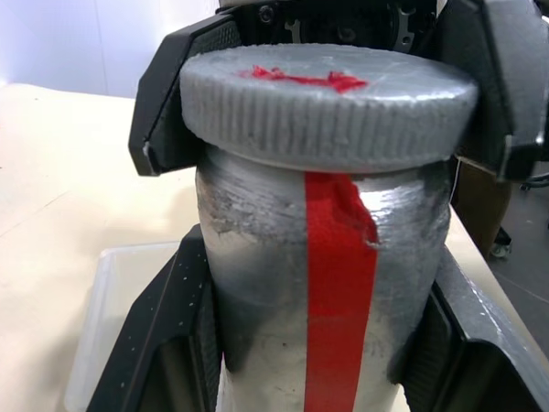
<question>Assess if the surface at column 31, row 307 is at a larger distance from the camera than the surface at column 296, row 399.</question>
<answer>Yes.</answer>
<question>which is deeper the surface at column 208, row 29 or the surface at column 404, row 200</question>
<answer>The surface at column 208, row 29.</answer>
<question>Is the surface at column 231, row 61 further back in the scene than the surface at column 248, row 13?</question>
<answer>No.</answer>
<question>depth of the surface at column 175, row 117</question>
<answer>6.4 centimeters.</answer>
